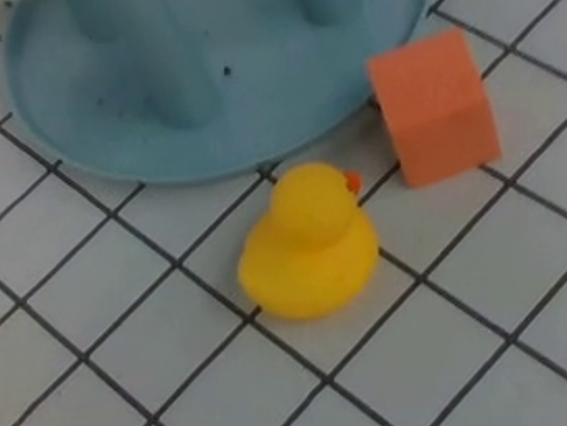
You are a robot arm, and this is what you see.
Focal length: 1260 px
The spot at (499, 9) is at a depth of 51.6 cm.
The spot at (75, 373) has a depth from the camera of 46.5 cm.
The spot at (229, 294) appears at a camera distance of 46.8 cm.
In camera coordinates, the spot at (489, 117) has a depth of 44.8 cm.
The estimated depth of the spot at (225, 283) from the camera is 47.1 cm.
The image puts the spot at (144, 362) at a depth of 45.9 cm.
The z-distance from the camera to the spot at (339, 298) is 43.9 cm.
